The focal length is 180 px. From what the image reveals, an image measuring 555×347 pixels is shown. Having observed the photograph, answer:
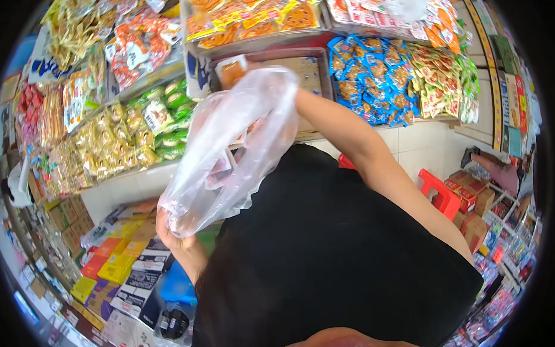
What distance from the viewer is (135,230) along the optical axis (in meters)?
1.03

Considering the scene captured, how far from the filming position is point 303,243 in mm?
2019

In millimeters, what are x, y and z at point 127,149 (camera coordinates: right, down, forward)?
(-472, -78, 432)

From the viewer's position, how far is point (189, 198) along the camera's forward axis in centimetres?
19.5

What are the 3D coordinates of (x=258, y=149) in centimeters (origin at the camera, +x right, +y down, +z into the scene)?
(-2.6, -3.3, 25.3)

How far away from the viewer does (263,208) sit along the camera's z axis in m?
1.95

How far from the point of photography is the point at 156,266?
0.64 metres

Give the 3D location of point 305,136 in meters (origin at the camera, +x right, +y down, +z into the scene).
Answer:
(0.075, -0.099, 0.486)

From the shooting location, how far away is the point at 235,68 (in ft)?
1.21

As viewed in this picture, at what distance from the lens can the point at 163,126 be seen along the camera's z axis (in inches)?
16.88

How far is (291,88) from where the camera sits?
247mm

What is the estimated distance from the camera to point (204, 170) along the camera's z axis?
0.682 feet

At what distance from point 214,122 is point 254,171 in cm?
8.6
